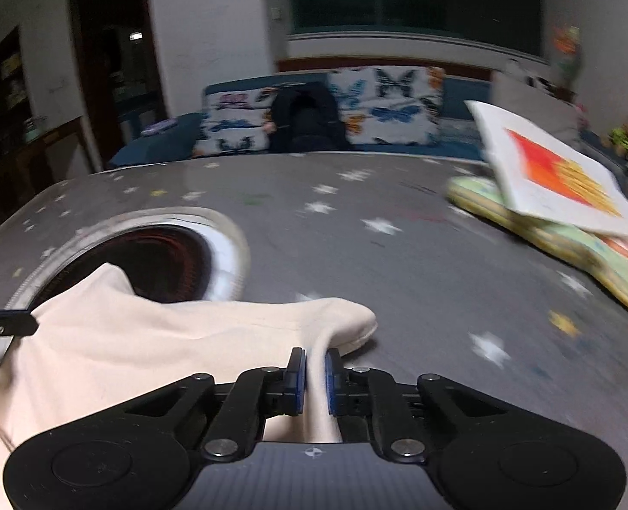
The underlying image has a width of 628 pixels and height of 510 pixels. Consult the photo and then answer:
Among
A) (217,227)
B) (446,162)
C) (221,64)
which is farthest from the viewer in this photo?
(221,64)

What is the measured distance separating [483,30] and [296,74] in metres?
1.62

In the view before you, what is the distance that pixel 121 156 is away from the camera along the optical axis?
121.6cm

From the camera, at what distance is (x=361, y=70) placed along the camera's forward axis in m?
1.47

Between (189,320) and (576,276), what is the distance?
32.1 cm

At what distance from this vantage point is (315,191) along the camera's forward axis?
37.2cm

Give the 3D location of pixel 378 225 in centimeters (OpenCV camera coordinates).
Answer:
(6.2, -2.9, 30.3)

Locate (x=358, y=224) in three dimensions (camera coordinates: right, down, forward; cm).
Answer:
(4.3, -3.0, 30.6)

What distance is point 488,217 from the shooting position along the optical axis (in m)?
0.29

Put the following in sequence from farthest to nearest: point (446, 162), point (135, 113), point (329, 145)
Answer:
1. point (135, 113)
2. point (329, 145)
3. point (446, 162)

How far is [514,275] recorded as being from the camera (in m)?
0.23

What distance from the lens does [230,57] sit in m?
1.71

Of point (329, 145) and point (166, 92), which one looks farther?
point (166, 92)

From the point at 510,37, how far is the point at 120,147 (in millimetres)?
3486

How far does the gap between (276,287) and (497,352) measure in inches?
6.49

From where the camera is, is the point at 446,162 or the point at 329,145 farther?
the point at 329,145

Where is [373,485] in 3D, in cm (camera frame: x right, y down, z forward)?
(1.0, 4.0, 4.5)

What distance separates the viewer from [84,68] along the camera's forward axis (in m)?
1.76

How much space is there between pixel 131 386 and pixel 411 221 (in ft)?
0.90

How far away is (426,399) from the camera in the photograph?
76 mm

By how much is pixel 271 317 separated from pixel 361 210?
18.2 centimetres

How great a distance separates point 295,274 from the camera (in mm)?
251
